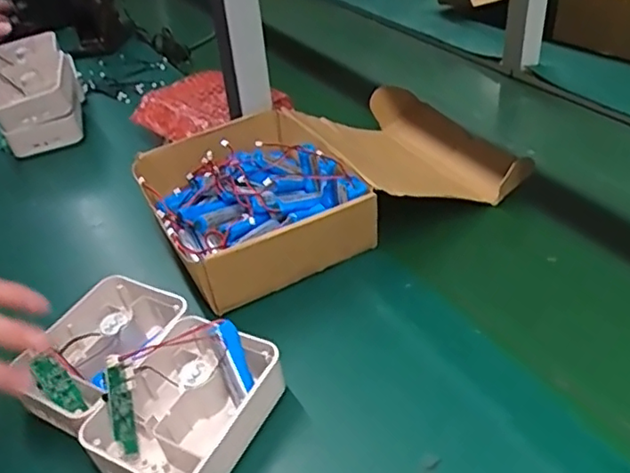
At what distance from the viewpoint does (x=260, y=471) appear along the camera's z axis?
431 millimetres

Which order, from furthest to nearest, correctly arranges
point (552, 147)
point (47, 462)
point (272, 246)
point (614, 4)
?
1. point (614, 4)
2. point (552, 147)
3. point (272, 246)
4. point (47, 462)

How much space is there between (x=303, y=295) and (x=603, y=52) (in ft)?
2.072

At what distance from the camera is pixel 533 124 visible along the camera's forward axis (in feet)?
2.808

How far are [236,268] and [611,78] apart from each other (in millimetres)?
666

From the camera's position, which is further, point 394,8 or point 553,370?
point 394,8

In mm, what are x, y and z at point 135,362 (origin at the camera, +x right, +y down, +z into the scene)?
(-132, 92, 447)

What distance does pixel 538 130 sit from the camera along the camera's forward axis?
0.845m

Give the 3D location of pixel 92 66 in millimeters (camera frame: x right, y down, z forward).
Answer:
(-365, -280, 1002)

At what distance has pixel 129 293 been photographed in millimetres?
548

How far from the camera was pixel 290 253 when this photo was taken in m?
0.538

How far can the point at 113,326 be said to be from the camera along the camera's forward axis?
0.502m

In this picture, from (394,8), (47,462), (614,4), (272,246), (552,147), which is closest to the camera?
(47,462)

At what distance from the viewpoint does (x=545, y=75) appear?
35.25 inches

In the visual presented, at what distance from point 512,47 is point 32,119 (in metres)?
0.666

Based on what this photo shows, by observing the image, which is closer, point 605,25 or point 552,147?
point 552,147

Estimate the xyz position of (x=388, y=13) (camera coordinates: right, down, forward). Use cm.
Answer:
(13.3, -40.3, 110.0)

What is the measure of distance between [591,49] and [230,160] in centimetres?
59.5

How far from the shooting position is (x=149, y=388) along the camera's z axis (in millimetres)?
473

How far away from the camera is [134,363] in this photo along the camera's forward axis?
1.466 feet

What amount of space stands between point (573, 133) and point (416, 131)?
8.27 inches

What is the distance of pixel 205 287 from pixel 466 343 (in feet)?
0.730
